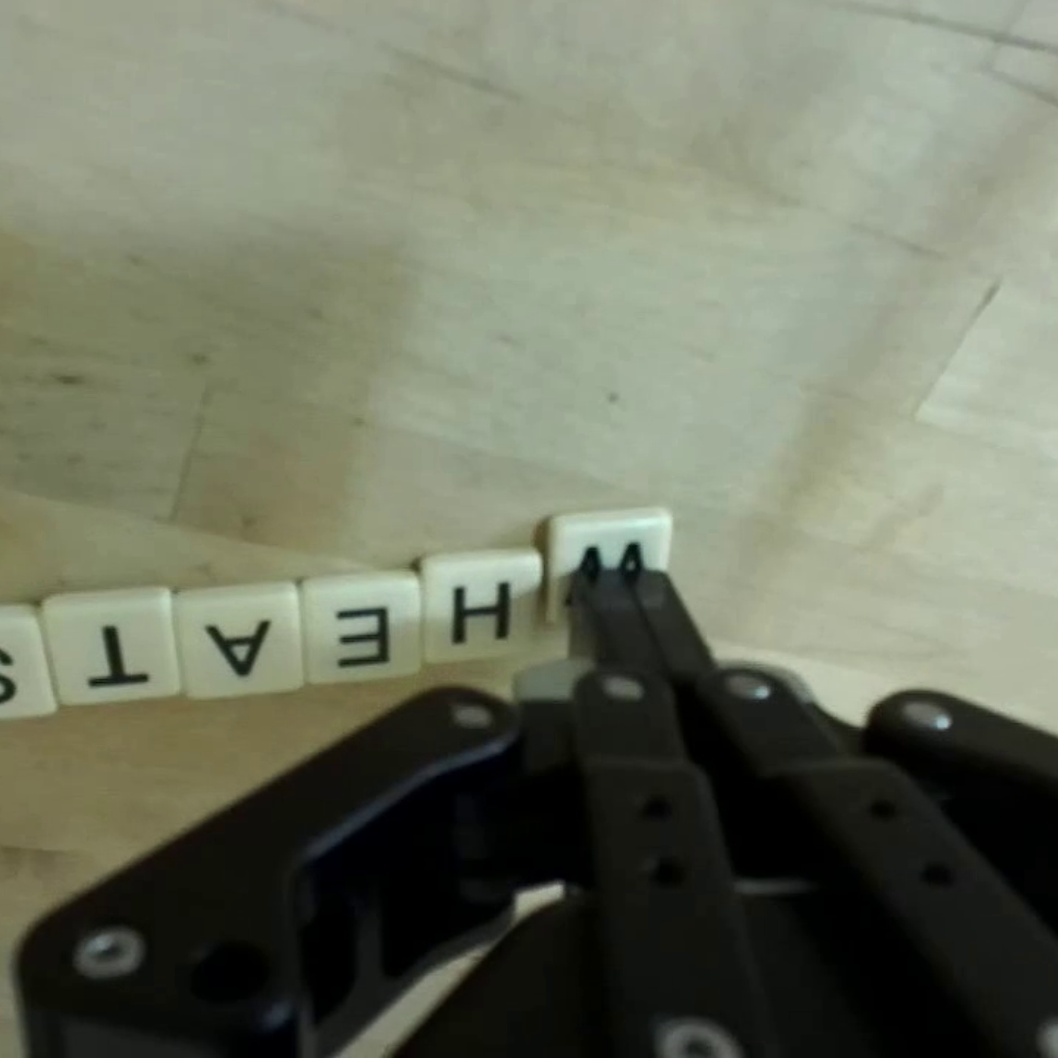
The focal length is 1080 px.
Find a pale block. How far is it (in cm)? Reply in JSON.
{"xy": [240, 622], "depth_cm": 16.3}
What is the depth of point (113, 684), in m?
0.165
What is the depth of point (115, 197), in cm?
13.0
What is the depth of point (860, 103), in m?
0.139
